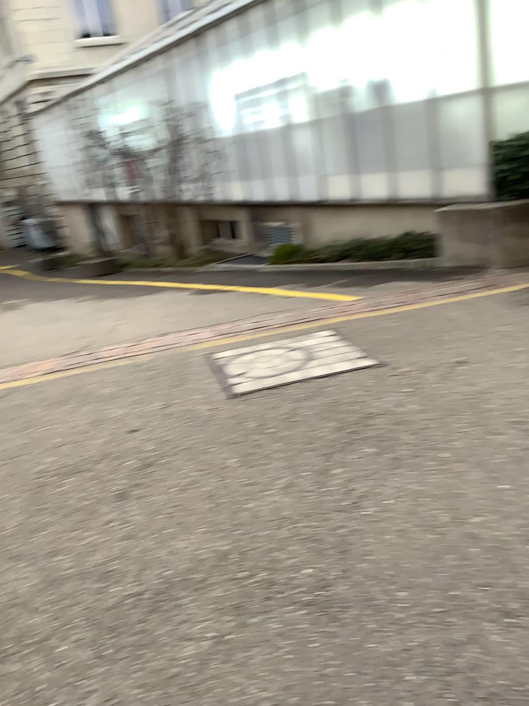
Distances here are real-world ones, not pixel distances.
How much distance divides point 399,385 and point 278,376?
88 cm

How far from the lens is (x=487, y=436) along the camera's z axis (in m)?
3.28

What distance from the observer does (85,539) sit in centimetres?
287

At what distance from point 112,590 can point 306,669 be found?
876 mm

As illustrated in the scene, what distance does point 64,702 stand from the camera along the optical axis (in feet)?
6.47

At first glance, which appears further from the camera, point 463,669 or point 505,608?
point 505,608

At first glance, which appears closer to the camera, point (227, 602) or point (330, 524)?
point (227, 602)

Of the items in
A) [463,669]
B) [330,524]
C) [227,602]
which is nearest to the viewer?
[463,669]

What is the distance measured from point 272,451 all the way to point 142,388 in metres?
1.62

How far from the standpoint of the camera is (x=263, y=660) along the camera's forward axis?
203 centimetres

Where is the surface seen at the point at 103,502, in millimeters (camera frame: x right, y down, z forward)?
(-798, 744, 3167)

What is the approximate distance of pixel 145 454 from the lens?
3638 mm

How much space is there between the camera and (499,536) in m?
2.47

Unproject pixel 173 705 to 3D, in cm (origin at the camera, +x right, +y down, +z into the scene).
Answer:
(-27, 105, 191)

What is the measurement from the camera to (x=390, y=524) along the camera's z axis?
8.67 ft

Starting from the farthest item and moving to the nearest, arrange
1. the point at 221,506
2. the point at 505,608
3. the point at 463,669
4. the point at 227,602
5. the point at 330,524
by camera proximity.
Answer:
1. the point at 221,506
2. the point at 330,524
3. the point at 227,602
4. the point at 505,608
5. the point at 463,669

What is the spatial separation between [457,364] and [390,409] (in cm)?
88

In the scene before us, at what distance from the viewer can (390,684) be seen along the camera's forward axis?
1.87 metres

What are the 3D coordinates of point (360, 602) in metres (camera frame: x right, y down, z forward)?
(0.33, 0.87, 2.22)

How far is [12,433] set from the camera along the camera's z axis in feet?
14.0

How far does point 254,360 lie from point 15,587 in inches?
106

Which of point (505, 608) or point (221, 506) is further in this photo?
point (221, 506)

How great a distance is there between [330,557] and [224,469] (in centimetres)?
98
